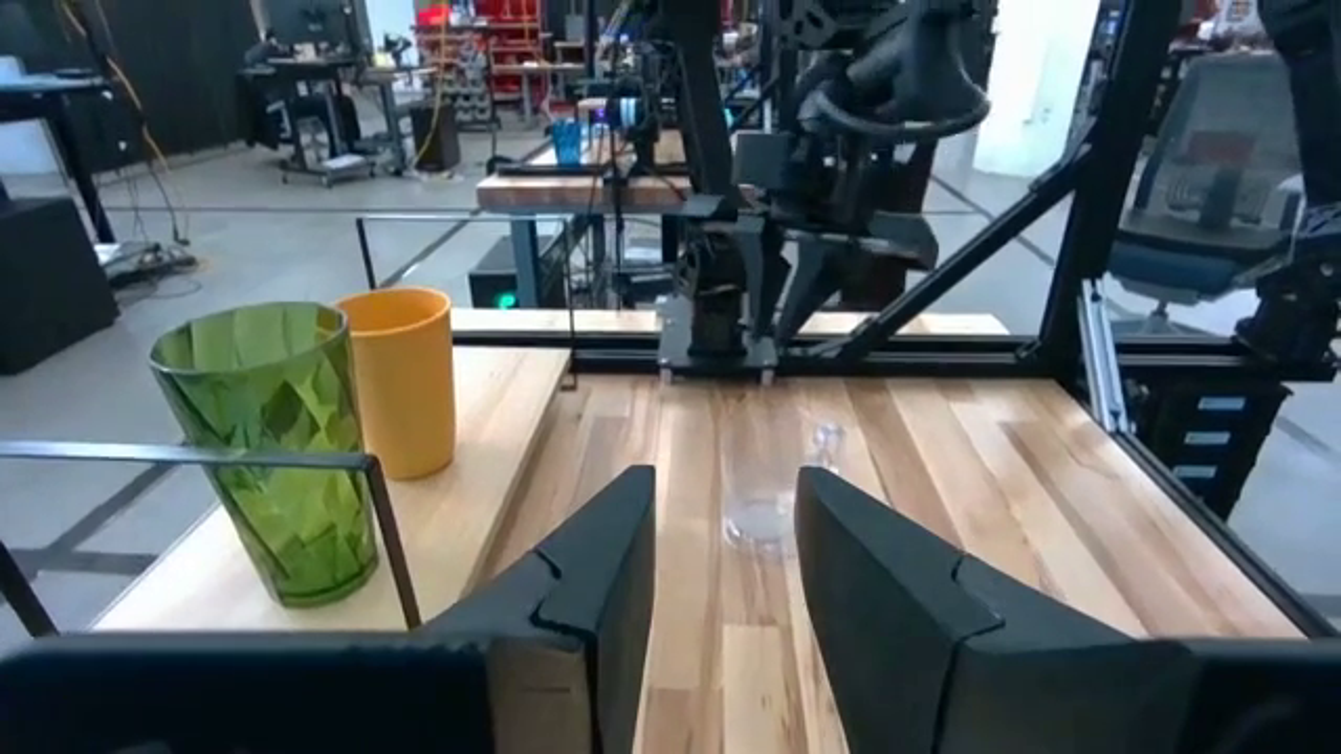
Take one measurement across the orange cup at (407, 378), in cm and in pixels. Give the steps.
Actual size ≈ 13.5 cm
Edge pixels: (391, 290), (426, 473)
Apparent size = √((426 - 391)² + (473 - 290)²) = 186 px
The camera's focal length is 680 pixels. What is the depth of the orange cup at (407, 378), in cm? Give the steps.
Distance from the camera = focal length · actual size / apparent size = 680 · 13.5 / 186 = 49.4 cm
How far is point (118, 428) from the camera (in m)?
2.248
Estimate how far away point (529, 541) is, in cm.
50.5
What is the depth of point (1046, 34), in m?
4.557
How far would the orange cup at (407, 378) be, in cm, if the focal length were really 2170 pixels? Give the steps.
Distance from the camera = focal length · actual size / apparent size = 2170 · 13.5 / 186 = 157.5 cm
